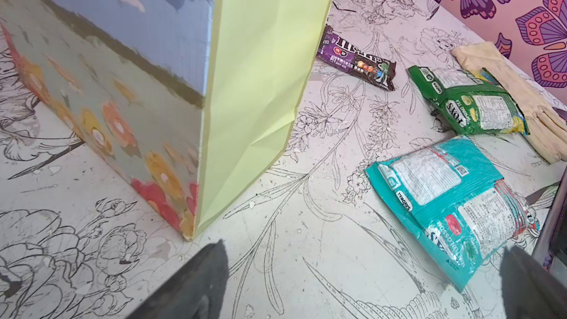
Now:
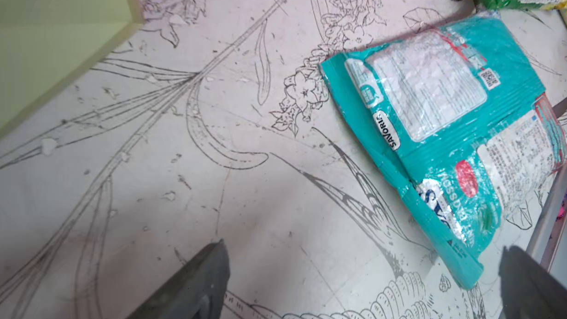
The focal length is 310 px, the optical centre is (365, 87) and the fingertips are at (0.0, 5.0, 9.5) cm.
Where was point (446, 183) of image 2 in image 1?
[441, 227]
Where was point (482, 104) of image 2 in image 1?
[458, 184]
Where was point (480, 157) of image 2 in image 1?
[460, 213]
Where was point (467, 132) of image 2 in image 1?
[450, 199]
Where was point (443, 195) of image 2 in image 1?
[441, 235]
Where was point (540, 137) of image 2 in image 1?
[499, 203]
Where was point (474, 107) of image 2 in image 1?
[453, 185]
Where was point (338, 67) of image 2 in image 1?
[374, 169]
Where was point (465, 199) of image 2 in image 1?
[454, 237]
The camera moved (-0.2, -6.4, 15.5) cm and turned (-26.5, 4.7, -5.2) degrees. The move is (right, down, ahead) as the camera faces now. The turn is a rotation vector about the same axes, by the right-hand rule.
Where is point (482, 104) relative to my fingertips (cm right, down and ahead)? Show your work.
Same point in image 1: (458, 184)
Lens distortion: small, but non-square pixels can throw off triangulation
Depth ~ 18.5 cm
Right of the camera = (x - centre x) * depth / focal length = (482 - 365) * 18.5 / 310 = 7.0 cm
Down from the camera = (y - centre y) * depth / focal length = (104 - 87) * 18.5 / 310 = 1.0 cm
Offset = (right, down, depth) - fingertips = (7.0, 1.0, 18.5) - (0.0, 5.0, 9.5) = (7.0, -4.0, 9.0) cm
Between the fingers? no
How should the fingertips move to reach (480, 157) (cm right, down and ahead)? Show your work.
Same point in image 1: (460, 213)
Lens distortion: small, but non-square pixels can throw off triangulation
Depth ~ 17.3 cm
Right of the camera ~ 6.4 cm
Down from the camera ~ 3.7 cm
Offset = (right, down, depth) - fingertips = (6.4, 3.7, 17.3) - (0.0, 5.0, 9.5) = (6.4, -1.3, 7.8) cm
Between the fingers? no
